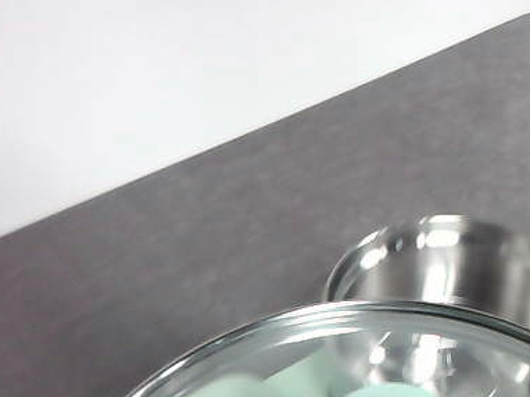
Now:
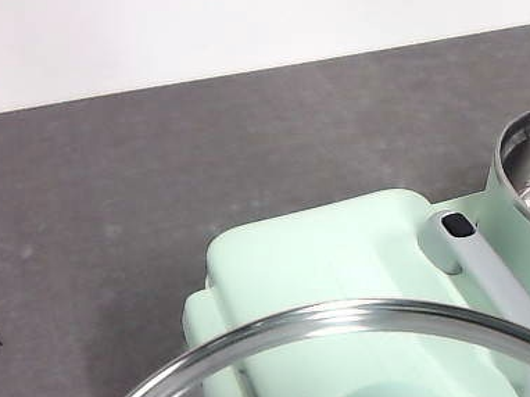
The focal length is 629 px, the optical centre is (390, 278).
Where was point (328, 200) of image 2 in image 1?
[155, 371]
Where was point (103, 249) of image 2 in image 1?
out of view
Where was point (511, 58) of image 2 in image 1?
[339, 134]
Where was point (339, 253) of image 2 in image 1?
out of view
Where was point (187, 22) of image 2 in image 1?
out of view
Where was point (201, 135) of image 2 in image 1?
out of view
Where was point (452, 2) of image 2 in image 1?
[260, 88]
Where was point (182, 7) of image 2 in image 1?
out of view
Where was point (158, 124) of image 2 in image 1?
out of view
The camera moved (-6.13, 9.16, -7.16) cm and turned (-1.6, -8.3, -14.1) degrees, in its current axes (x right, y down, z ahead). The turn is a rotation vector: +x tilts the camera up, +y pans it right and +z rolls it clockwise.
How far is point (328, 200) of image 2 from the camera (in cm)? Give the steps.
In image 1: (155, 371)
Lens distortion: small
Without the rotation = (155, 371) rotated by (1.6, 8.3, 14.1) degrees = (241, 303)
Parallax in y = 303 - 200 = 103 px
Pixels from centre = 303 - 278 = 25 px
Depth = (focal length * move down - pixels from centre * move ahead) / parallax = (629 * 9.16 - 25 * (-7.16)) / 103 = (5761.64 - (-179)) / 103 = 5940.64 / 103 = 57.7 cm
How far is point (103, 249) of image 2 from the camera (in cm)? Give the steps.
In image 1: out of view, so can't triangulate
Depth ~ 51.2 cm
